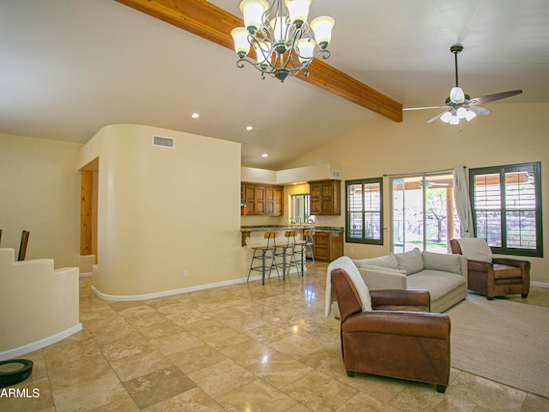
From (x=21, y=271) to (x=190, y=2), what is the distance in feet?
11.3

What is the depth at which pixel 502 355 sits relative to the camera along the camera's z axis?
278cm

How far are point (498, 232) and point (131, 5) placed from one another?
7.09m

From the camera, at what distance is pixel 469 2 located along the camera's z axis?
117 inches

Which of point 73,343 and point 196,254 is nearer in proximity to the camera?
point 73,343

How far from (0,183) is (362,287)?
23.2ft

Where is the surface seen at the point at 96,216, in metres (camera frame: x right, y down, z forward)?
(-4.21, 0.25, 7.04)

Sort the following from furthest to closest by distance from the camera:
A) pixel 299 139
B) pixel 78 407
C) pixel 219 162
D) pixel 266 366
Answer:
pixel 299 139
pixel 219 162
pixel 266 366
pixel 78 407

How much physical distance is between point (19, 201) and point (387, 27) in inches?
289

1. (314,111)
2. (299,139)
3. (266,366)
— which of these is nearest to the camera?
(266,366)

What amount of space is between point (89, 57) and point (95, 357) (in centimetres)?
386

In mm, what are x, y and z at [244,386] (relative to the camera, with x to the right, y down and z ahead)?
(-236, 1430, 2346)

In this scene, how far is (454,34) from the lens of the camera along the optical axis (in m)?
3.53

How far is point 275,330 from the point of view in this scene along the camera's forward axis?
3455 mm

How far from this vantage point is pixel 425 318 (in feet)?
7.33

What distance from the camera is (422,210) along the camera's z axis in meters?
7.13

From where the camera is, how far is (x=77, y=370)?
2636 millimetres

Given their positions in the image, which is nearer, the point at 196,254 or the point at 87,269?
the point at 196,254

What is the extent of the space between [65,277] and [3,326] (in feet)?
2.11

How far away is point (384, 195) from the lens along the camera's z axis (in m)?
7.64

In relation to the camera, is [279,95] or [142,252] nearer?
[142,252]

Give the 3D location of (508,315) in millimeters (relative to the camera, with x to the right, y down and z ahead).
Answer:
(3128, 1454, 3892)

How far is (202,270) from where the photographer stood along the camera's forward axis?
5.33 meters
